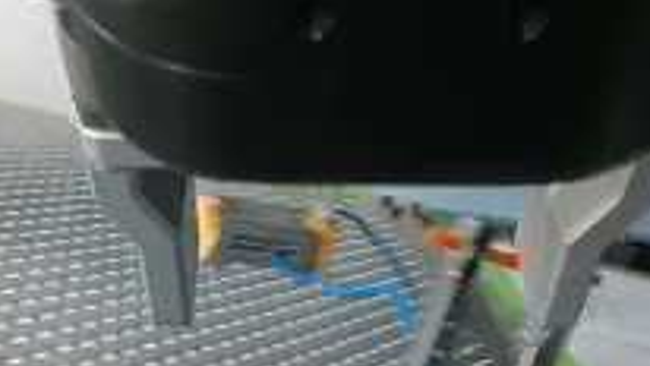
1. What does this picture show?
A black gripper with two grey fingers is held over a perforated metal surface, with a grey and orange-yellow object, a blue cord and some blurry orange and green items beyond it.
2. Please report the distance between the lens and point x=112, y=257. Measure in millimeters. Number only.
553
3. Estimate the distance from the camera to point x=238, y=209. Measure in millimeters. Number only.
415
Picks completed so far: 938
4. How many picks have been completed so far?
So far, 938 picks have been completed.
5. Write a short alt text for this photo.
Robot gripper above a perforated metal surface
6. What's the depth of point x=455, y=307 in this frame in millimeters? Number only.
202
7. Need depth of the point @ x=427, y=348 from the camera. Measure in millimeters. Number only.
205
